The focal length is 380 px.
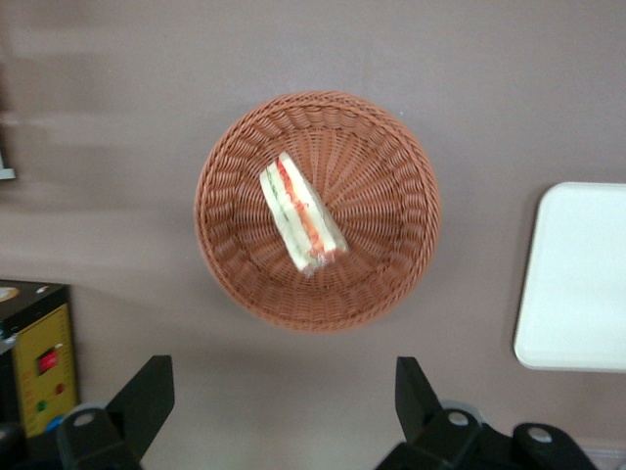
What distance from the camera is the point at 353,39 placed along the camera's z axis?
455mm

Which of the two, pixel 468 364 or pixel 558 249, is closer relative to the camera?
pixel 558 249

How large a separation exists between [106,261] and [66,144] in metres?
0.163

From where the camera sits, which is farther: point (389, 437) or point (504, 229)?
point (389, 437)

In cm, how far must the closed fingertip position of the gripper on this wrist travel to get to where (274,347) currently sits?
41.0

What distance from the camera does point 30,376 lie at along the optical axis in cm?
46.7

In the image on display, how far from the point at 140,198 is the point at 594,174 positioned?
59.6cm

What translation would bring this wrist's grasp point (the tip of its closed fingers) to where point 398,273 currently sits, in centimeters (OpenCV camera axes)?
(11.7, -1.0, 31.8)

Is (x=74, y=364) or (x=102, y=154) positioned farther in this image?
(x=74, y=364)

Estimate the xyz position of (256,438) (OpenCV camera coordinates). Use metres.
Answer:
(-0.093, 0.312, 0.596)

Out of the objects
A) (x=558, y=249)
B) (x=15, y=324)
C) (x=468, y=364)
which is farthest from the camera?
(x=468, y=364)

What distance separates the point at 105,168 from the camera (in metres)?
0.497

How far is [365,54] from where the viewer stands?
18.03 inches

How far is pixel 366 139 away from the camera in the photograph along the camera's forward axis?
469 mm

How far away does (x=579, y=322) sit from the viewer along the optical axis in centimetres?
53.7

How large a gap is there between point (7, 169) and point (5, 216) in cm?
7.2

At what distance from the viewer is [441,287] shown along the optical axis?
529 mm

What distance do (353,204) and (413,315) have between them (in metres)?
0.187

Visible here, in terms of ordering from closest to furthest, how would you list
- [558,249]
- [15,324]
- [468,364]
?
1. [15,324]
2. [558,249]
3. [468,364]

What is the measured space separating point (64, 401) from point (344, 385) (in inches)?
15.88

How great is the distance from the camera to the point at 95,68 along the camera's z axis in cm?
46.7

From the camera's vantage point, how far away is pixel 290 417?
58.6 cm

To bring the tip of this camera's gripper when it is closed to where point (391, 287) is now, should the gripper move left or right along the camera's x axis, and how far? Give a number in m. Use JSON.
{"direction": "right", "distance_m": 0.108}

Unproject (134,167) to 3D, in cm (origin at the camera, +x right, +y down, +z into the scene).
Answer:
(-23.8, -9.5, 49.6)

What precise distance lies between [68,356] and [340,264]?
1.350ft

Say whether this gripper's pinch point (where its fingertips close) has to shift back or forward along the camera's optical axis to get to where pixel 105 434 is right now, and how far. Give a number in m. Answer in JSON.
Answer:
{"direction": "back", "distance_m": 0.065}

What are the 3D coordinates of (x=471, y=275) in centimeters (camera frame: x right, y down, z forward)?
(21.7, 4.9, 52.5)
